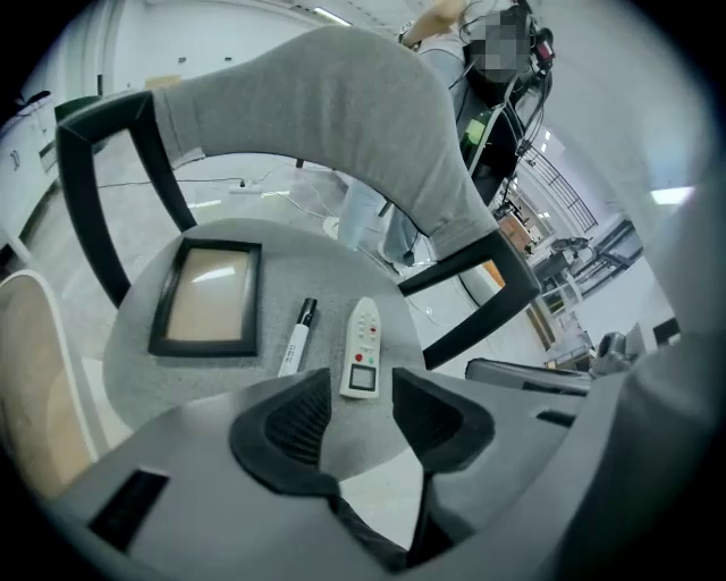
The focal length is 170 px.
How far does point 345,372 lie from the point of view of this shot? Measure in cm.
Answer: 17.7 cm
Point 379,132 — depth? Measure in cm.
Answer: 23.8 cm
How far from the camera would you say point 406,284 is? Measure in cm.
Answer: 35.8 cm
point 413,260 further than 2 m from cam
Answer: No
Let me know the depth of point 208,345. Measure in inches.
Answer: 5.1 in
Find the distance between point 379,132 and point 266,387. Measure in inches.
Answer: 14.5 in
